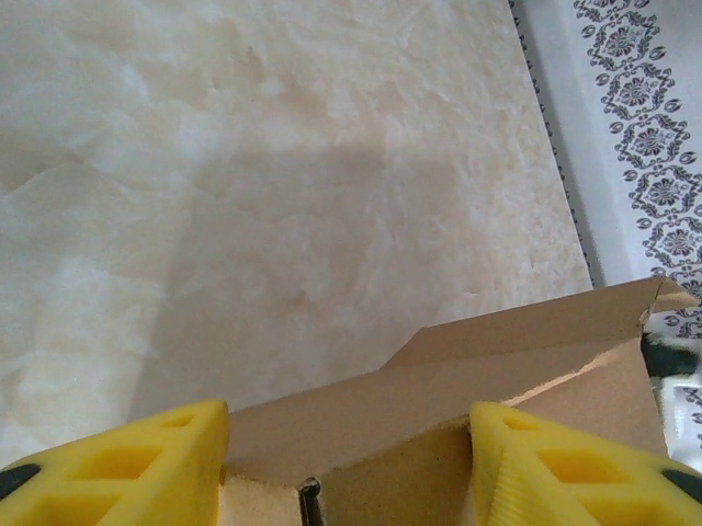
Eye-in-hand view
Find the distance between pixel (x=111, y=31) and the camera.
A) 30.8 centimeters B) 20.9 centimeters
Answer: B
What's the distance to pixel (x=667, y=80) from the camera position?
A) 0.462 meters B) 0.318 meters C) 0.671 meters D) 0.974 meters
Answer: A
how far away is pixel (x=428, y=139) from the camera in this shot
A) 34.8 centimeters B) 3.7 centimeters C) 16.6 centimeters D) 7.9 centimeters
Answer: A
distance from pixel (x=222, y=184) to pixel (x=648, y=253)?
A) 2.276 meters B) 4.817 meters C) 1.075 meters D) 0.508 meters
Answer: D
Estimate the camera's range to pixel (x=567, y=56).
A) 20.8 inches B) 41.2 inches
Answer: A
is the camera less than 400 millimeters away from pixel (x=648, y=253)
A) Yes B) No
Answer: B
